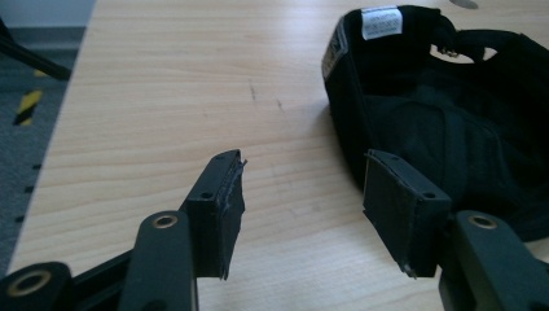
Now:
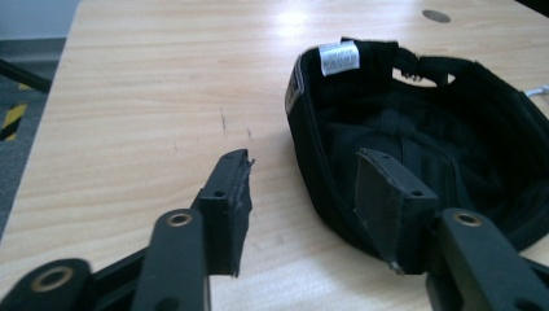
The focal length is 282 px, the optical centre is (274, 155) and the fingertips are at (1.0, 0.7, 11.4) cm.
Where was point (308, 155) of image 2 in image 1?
[349, 119]
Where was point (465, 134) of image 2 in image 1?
[502, 113]
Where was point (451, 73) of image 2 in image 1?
[491, 47]
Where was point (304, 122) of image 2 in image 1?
[347, 83]
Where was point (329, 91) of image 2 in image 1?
[366, 59]
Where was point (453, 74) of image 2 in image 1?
[494, 48]
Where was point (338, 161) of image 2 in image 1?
[377, 130]
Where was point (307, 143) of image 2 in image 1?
[350, 105]
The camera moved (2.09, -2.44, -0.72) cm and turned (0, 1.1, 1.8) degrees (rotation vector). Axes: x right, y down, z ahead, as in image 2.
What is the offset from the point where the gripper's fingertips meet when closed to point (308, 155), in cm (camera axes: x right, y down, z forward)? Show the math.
Match in image 1: (349, 119)
Lens distortion: small
With the camera's turn undone = (349, 119) rotated by (0, -1.1, -1.8) degrees = (342, 117)
Shift in y = 117 - 155 = -38 px
Pixels from centre = 117 - 155 = -38 px
Depth = (focal length * move down - pixels from centre * move ahead) / shift = (282 * (-2.44) - (-38) * (-0.72)) / (-38) = (-688.08 - 27.36) / (-38) = -715.44 / (-38) = 18.8 cm
Right of the camera = (x - centre x) * depth / focal length = (308 - 274) * 18.8 / 282 = 2.3 cm
Down from the camera = (y - centre y) * depth / focal length = (155 - 155) * 18.8 / 282 = 0.0 cm
From the fingertips = (right, down, depth) - fingertips = (2.3, 0.0, 18.8) - (1.0, 0.7, 11.4) = (1.3, -0.7, 7.4) cm
Between the fingers? no
